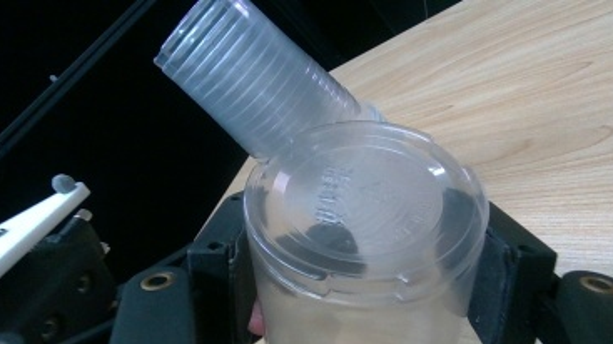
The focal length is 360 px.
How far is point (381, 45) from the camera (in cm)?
51.9
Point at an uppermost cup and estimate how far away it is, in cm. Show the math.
Location: (234, 62)
Edges: (228, 130), (299, 48)
Size in pixels = √((299 - 228)² + (130 - 48)²) = 108 px
True size ≈ 5.0 cm
Depth = focal length · true size / size in pixels = 360 · 5.0 / 108 = 16.7 cm
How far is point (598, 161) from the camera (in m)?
0.187
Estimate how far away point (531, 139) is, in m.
0.226
